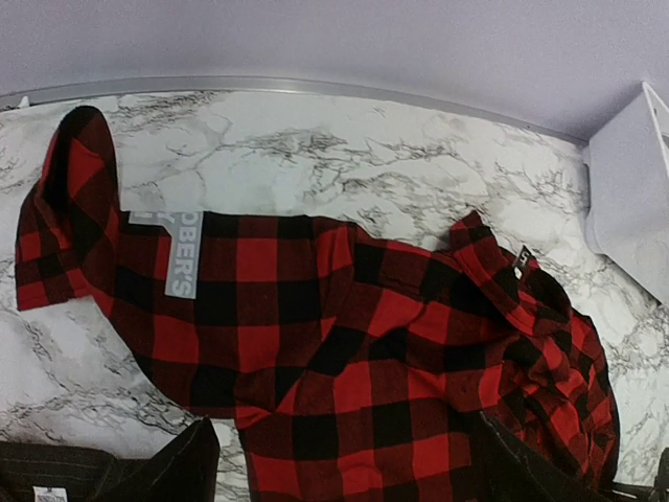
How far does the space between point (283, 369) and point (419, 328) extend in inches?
5.10

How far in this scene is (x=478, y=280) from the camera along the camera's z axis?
0.975ft

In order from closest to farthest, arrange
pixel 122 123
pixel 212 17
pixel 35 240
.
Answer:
pixel 35 240 → pixel 212 17 → pixel 122 123

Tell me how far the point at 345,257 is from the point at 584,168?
0.481 meters

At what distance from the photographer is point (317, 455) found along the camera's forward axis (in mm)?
261

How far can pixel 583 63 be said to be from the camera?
347 millimetres

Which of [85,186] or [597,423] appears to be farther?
[597,423]

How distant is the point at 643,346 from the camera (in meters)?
0.432

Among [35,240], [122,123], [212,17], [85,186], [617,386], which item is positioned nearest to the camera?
[85,186]

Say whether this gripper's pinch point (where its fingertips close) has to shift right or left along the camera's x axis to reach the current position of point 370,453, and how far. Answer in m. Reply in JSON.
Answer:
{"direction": "right", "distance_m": 0.025}

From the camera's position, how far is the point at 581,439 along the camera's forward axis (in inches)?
11.72

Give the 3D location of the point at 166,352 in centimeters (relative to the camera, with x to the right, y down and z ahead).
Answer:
(-12.7, 6.9, 22.9)

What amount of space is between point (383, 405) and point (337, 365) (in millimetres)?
62

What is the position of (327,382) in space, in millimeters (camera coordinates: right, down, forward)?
(-11, 100, 273)

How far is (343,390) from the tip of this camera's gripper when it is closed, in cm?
19.5

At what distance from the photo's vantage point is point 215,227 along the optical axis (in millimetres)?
297

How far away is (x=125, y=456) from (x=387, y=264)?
0.277m

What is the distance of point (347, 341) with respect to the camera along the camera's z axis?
0.272m

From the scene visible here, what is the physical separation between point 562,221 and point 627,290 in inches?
7.54

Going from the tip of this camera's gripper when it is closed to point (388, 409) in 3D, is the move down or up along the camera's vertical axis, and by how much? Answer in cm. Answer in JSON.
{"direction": "down", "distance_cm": 8.0}

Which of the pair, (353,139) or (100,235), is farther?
(353,139)

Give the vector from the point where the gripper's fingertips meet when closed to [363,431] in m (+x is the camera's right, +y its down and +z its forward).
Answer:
(0.018, 0.095, 0.185)

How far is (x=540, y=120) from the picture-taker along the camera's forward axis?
47.4 cm

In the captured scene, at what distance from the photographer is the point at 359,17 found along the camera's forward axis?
299 mm

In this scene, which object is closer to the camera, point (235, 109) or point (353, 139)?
point (235, 109)

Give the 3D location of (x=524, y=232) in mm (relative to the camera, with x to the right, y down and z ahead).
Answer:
(229, -32, 400)

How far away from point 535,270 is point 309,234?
0.806 ft
